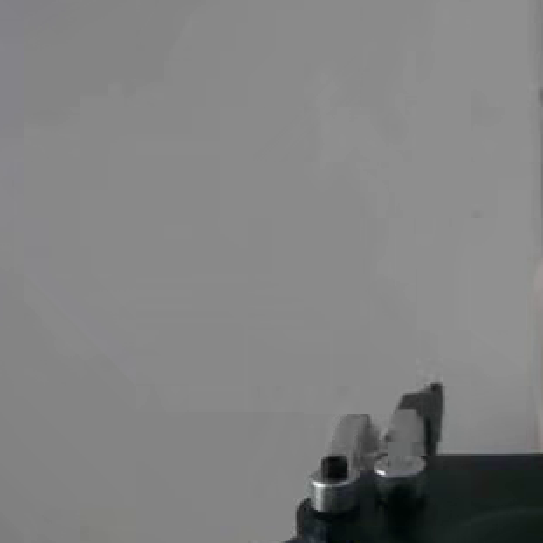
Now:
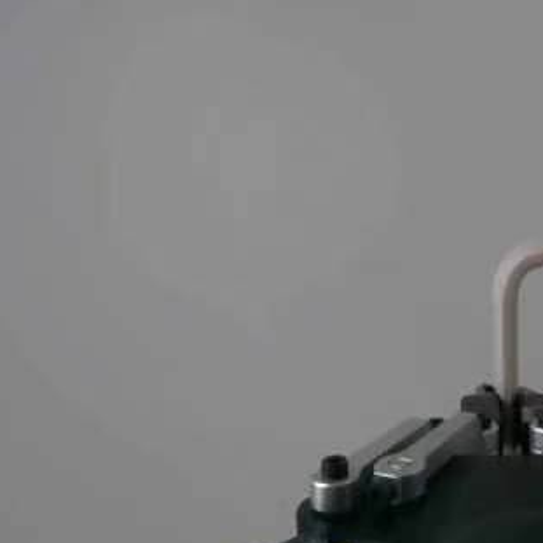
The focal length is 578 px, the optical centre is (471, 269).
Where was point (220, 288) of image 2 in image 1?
[39, 370]
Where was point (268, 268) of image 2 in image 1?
[87, 346]
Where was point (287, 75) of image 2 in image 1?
[89, 157]
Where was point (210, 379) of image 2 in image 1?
[34, 465]
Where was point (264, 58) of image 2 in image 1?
[65, 142]
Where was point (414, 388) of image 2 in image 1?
[250, 457]
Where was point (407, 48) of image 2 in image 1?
[207, 124]
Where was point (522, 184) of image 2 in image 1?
[335, 246]
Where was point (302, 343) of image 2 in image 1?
[130, 419]
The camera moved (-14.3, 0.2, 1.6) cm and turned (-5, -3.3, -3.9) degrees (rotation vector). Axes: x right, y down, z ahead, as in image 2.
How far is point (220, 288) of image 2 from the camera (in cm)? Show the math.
In image 1: (39, 370)
Lens distortion: too large to triangulate
Depth ≈ 56.0 cm
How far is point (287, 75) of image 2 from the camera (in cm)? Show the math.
In image 1: (89, 157)
Lens distortion: small
With the camera's turn undone = (89, 157) rotated by (5, 3.3, 3.9) degrees = (137, 84)
Disparity in x = 137 - 287 = -150 px
Pixels from centre = 137 - 471 = -334 px
Depth = (focal length * move right - pixels from centre * move ahead) / disparity = (578 * (-14.3) - (-334) * 1.6) / (-150) = (-8265.4 - (-534.4)) / (-150) = -7731 / (-150) = 51.5 cm
